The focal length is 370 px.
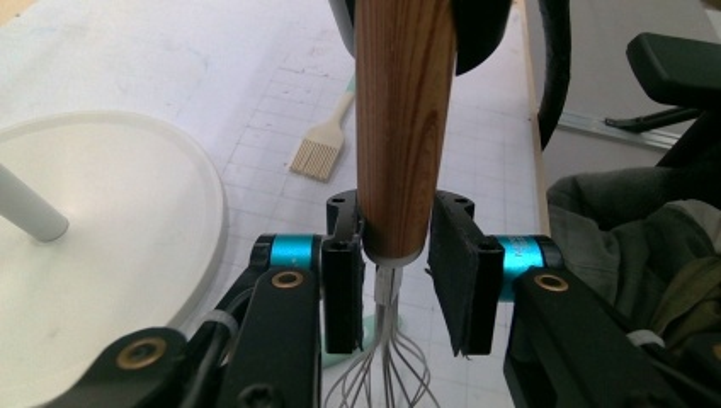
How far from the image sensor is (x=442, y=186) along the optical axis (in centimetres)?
28.8

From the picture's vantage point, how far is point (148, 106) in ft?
1.007

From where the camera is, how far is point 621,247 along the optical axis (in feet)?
1.178

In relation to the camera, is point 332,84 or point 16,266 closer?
point 16,266

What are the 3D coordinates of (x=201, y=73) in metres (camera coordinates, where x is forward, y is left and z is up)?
(0.333, 0.145, 0.117)

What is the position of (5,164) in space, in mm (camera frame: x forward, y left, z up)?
(252, 244, 27)

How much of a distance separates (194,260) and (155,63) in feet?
0.702

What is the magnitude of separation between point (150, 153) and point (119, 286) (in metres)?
0.101

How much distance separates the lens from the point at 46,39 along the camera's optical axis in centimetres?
34.1

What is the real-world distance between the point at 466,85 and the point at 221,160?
9.26 inches

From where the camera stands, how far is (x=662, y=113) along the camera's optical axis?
45.41 inches

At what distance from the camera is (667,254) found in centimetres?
34.9

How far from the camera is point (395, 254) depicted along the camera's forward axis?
0.290ft

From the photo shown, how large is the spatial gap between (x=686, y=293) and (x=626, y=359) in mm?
355

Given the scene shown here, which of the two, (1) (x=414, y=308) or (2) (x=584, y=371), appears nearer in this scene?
(2) (x=584, y=371)

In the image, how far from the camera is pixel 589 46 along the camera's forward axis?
1474 mm

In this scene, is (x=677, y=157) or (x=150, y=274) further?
(x=677, y=157)

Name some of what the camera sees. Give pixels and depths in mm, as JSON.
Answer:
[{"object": "pale brush", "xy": [318, 148], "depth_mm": 288}]
